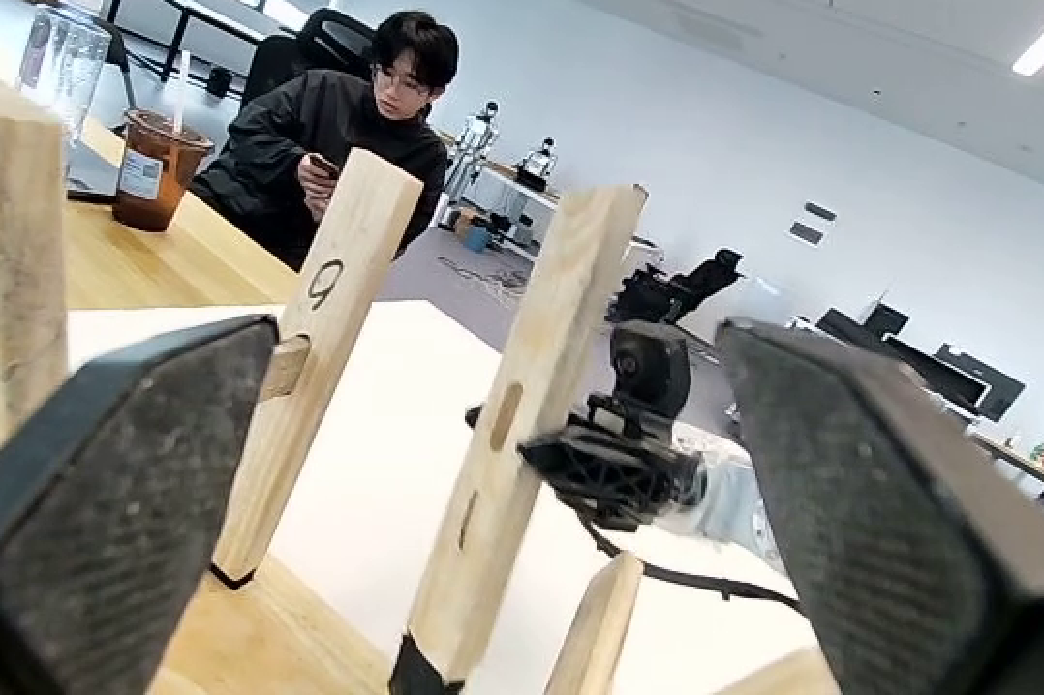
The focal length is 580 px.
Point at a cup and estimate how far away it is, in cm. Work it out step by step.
Position in the image: (161, 161)
Endpoints: (126, 222), (172, 124)
Size in pixels = sqrt((172 - 126)^2 + (222 - 124)^2) = 108 px
Real size: about 12.4 cm
Depth = focal length * real size / size in pixels = 580 * 12.4 / 108 = 66.6 cm
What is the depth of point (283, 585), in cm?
31.0
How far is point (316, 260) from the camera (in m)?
0.261
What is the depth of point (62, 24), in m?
0.551
